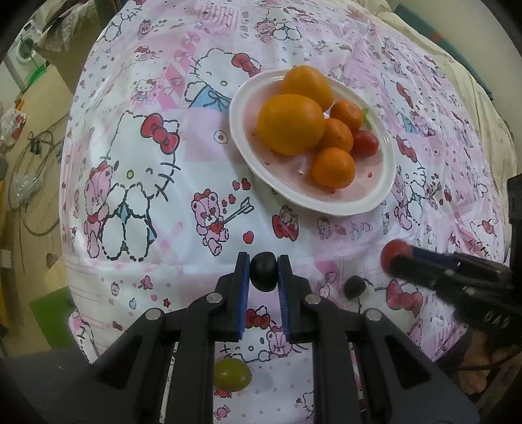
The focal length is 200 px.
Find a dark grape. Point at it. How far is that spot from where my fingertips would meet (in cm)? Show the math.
Where the fingertips would meet: at (261, 261), depth ≈ 13.1 cm
Dark grape: at (263, 271), depth ≈ 11.1 cm
Ahead = object depth - fingertip depth = 11.1 - 13.1 = -2.0 cm
Right of the fingertips ≈ 0.1 cm
Down from the fingertips ≈ 0.1 cm
Straight-line distance = sqrt(ahead^2 + right^2 + down^2) = sqrt((-2.0)^2 + 0.1^2 + 0.1^2) = 2.0 cm
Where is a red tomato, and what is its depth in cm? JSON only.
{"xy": [366, 143], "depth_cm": 19.8}
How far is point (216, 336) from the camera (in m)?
0.065
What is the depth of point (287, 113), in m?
0.157
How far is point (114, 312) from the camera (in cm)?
10.9
